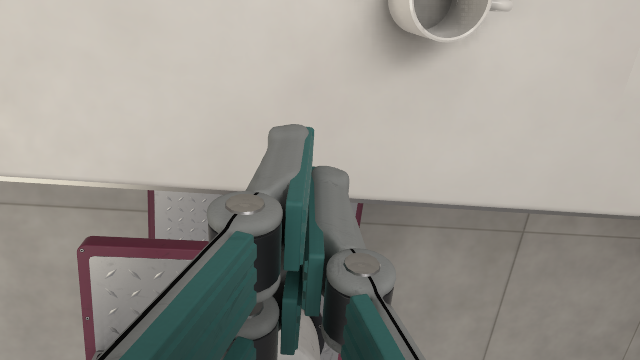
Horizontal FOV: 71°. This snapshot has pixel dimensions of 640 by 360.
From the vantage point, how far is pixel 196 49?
49.5 cm

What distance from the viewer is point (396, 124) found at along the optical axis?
553 millimetres

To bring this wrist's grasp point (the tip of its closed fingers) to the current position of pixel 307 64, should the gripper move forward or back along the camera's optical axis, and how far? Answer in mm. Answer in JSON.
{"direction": "forward", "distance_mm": 382}

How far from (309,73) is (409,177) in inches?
7.28

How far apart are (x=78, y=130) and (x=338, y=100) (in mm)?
299

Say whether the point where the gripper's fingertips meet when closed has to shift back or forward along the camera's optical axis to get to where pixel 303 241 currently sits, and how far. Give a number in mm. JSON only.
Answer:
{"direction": "back", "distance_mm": 34}

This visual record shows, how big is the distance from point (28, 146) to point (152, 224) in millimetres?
627

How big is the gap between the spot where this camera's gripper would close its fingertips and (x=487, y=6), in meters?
0.376

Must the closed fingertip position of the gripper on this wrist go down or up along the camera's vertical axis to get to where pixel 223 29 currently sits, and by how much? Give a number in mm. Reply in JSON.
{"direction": "up", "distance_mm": 174}

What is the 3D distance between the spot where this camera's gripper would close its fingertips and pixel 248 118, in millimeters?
413

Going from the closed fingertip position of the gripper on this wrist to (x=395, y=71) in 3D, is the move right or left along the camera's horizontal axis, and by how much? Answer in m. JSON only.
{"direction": "right", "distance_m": 0.092}

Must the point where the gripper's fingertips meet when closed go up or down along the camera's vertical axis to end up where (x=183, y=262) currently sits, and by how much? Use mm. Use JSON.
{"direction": "down", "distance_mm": 91}

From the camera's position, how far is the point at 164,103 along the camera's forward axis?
1.681ft

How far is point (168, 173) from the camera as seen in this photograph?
1.782ft

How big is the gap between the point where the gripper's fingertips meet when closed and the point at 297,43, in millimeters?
407

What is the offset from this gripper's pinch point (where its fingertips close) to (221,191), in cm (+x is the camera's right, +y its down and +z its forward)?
(-12.7, 0.5, 47.0)

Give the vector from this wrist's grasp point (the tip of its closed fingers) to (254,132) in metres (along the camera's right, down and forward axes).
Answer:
(-0.074, -0.067, 0.404)

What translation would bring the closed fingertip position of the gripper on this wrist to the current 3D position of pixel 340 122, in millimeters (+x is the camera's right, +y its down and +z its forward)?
(29, -79, 412)

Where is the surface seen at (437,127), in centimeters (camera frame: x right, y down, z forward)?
(14.6, -6.5, 56.0)

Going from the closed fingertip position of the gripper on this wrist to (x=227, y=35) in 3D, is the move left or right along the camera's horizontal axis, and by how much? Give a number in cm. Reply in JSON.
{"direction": "left", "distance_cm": 9.7}
